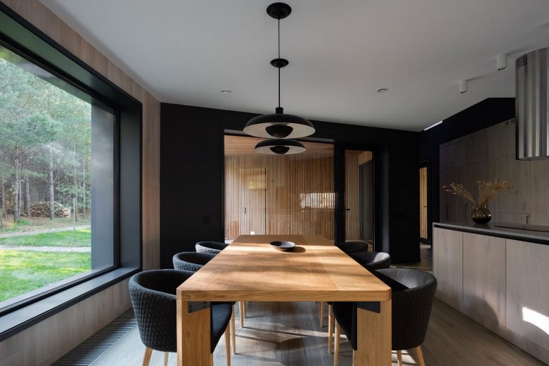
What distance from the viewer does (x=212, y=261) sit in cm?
242

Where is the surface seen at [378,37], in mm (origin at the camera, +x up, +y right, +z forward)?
(1235, 881, 2873)

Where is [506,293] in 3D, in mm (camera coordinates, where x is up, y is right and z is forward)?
(-938, 1973, 2883)

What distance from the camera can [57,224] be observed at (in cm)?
301

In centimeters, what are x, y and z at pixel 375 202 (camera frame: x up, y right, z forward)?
(-38, 200, 677)

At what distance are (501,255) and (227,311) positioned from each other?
2.42 metres

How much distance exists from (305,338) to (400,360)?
36.3 inches

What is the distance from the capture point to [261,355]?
2611 mm

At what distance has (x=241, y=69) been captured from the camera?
357cm

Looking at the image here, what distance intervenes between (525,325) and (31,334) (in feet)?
12.0

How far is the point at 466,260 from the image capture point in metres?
3.46

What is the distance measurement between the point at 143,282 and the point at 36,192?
140cm

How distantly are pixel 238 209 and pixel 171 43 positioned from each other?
3.11m

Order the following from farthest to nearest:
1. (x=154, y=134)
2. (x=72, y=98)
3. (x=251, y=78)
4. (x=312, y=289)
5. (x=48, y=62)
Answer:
(x=154, y=134)
(x=251, y=78)
(x=72, y=98)
(x=48, y=62)
(x=312, y=289)

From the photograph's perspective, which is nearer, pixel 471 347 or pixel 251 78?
pixel 471 347

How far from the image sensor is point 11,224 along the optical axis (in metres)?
2.46

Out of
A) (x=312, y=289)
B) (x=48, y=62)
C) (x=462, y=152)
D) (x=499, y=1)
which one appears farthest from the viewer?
(x=462, y=152)

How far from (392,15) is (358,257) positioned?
80.0 inches

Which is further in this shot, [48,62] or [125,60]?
[125,60]

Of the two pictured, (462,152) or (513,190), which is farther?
(462,152)

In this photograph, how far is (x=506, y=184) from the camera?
3.91 meters

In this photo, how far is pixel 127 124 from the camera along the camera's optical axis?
405cm

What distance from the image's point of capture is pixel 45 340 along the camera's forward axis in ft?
8.03
